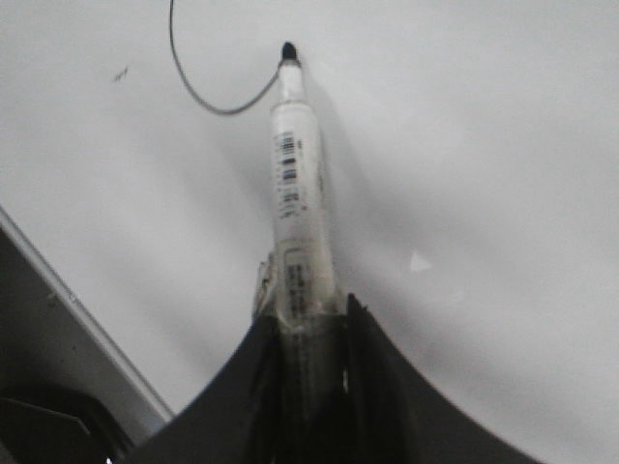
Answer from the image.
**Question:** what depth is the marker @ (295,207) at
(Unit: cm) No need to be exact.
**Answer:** 12 cm

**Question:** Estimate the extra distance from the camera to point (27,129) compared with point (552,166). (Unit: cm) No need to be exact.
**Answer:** 14 cm

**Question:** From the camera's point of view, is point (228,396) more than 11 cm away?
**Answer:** no

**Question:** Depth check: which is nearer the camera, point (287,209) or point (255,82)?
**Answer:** point (287,209)

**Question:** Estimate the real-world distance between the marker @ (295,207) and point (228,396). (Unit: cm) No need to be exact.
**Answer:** 6 cm

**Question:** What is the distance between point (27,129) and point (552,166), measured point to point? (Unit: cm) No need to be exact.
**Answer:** 26 cm

